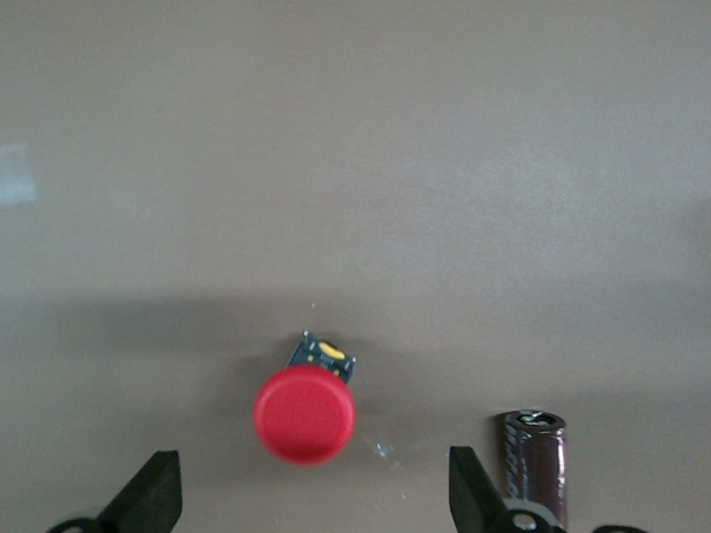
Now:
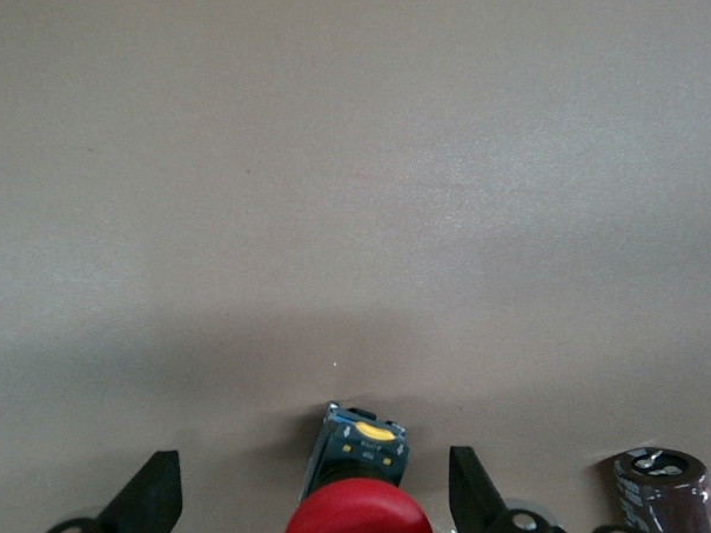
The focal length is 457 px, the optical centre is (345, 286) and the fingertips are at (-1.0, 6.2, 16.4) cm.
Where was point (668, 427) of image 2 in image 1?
[552, 398]
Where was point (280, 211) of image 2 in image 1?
[292, 183]
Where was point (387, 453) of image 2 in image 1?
[337, 367]
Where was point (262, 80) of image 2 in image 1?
[296, 81]
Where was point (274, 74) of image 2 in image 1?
[306, 78]
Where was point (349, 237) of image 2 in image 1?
[341, 212]
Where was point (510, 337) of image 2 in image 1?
[448, 309]
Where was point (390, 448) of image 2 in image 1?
[340, 364]
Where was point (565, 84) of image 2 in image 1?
[525, 126]
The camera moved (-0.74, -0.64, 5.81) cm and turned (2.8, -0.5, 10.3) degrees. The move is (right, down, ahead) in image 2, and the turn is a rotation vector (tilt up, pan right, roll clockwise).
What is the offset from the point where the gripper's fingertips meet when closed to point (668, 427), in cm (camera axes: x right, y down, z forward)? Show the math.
In image 1: (552, 398)
Lens distortion: small
Without the rotation = (552, 398) rotated by (-2.8, 0.5, -10.3) degrees = (578, 382)
Parallax in x = 578 - 668 = -90 px
Pixels from centre = 578 - 345 = 233 px
Depth = (focal length × move right - pixels from centre × move ahead) / parallax = (457 × (-0.74) - 233 × 5.81) / (-90) = (-338.18 - 1353.73) / (-90) = -1691.91 / (-90) = 18.8 cm
Right of the camera ≈ 13.4 cm
Down from the camera ≈ 5.9 cm
From the fingertips = (right, down, depth) - fingertips = (13.4, 5.9, 18.8) - (-1.0, 6.2, 16.4) = (14.4, -0.3, 2.4) cm
Between the fingers? no
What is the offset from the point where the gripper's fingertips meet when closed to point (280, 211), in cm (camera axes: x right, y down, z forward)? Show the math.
In image 1: (292, 183)
Lens distortion: small
Without the rotation = (292, 183) rotated by (-2.8, 0.5, -10.3) degrees = (281, 217)
Parallax in y = 217 - 211 = 6 px, too small to triangulate
Depth by eye ≈ 17.7 cm
Right of the camera = (x - centre x) × depth / focal length = (280 - 345) × 17.7 / 457 = -2.5 cm
Down from the camera = (y - centre y) × depth / focal length = (211 - 286) × 17.7 / 457 = -2.9 cm
From the fingertips = (right, down, depth) - fingertips = (-2.5, -2.9, 17.7) - (-1.0, 6.2, 16.4) = (-1.5, -9.1, 1.3) cm
Between the fingers? no
